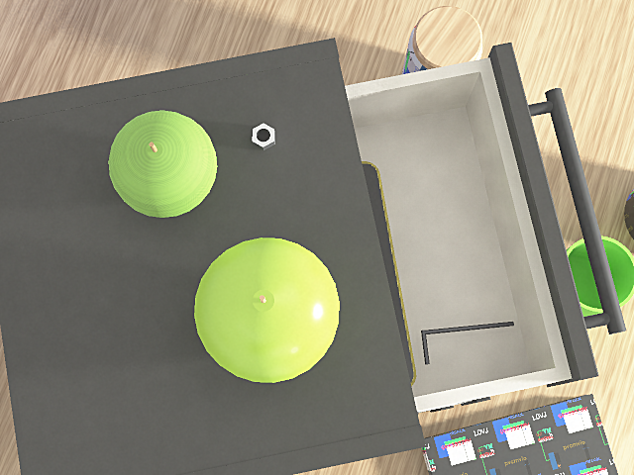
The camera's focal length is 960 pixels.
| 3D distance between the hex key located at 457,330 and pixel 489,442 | 0.307 m |
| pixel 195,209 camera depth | 0.563 m |
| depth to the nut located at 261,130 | 0.568 m |
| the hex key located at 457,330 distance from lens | 0.640 m |
